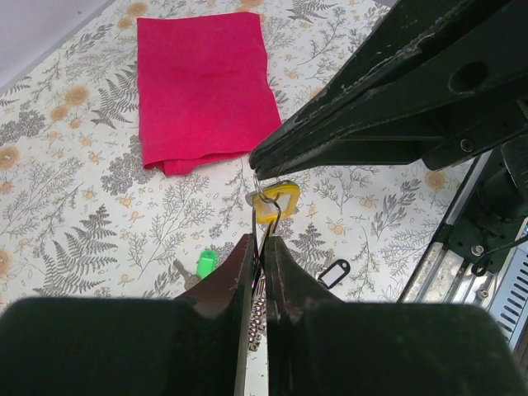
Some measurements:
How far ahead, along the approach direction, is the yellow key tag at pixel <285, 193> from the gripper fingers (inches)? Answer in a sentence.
Along where the gripper points, the separation between its tips and the yellow key tag at pixel <285, 193> is 0.8 inches.
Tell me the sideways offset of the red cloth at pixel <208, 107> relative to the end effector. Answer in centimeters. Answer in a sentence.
The horizontal offset in the image from the tool tip to the red cloth at pixel <208, 107> is 8.3 centimeters left.
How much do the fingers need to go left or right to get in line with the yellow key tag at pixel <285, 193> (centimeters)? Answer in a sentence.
Laterally, the yellow key tag at pixel <285, 193> lies away from the gripper tips by 1.3 centimeters right.
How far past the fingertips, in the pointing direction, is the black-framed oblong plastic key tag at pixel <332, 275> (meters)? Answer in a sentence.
To be level with the black-framed oblong plastic key tag at pixel <332, 275>, the gripper must still advance 0.107 meters.
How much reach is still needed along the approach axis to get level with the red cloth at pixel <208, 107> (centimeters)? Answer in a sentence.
The red cloth at pixel <208, 107> lies ahead of the gripper tips, along the gripper axis, by 34.2 centimeters.
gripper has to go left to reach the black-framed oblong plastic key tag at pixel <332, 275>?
no
